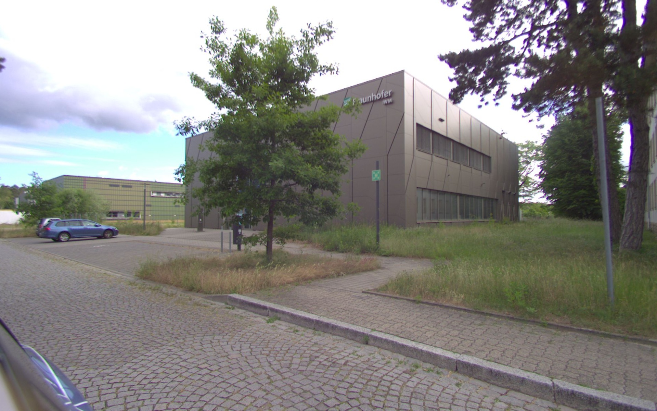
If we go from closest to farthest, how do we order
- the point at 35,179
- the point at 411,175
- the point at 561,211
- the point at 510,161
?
the point at 411,175 → the point at 35,179 → the point at 510,161 → the point at 561,211

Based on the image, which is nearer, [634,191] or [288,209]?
[288,209]

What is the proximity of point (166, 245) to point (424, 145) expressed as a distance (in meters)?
17.3

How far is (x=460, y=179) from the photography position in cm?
2742

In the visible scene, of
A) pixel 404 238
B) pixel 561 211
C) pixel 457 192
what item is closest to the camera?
pixel 404 238

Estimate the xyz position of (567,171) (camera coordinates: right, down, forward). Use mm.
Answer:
(29901, -3905, 41744)

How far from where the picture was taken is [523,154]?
7482cm

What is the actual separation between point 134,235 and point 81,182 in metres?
61.8

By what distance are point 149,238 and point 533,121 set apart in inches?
1022

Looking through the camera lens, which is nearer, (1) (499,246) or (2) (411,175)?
(1) (499,246)

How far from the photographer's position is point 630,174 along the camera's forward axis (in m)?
10.1

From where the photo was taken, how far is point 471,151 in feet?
98.9

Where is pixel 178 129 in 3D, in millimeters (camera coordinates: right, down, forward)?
(-3519, -1764, 8282)

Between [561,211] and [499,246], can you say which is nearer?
[499,246]

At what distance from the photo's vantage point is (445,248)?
1385 cm

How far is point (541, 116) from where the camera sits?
9.68 meters

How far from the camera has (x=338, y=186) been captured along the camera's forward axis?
8685 millimetres

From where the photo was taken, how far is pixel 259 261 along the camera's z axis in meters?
11.1

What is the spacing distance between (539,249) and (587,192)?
120ft

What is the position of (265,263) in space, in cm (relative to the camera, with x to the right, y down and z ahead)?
(-184, 182, 1085)

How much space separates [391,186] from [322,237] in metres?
5.73

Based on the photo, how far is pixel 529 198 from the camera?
261ft

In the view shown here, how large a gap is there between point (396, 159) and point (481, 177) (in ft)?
48.7
